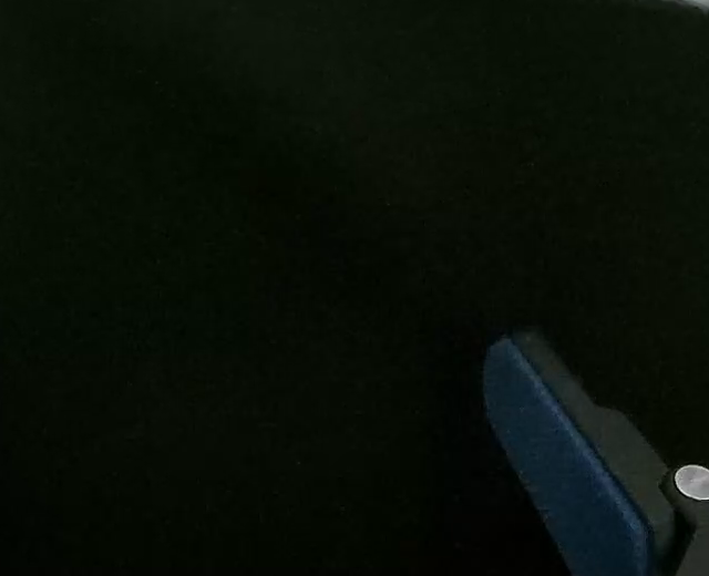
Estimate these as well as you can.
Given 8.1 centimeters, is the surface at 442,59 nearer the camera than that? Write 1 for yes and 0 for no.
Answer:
0
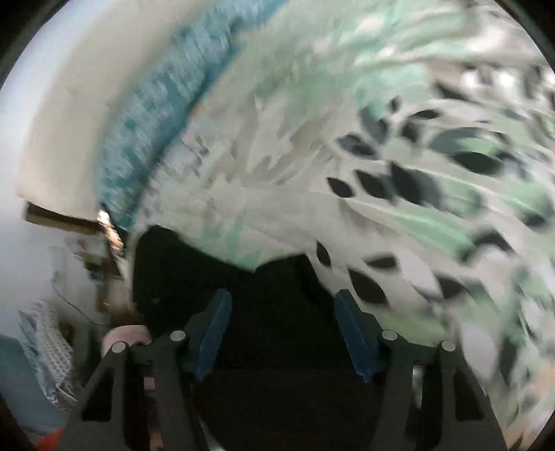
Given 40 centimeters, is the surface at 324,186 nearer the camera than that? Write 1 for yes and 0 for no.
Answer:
1
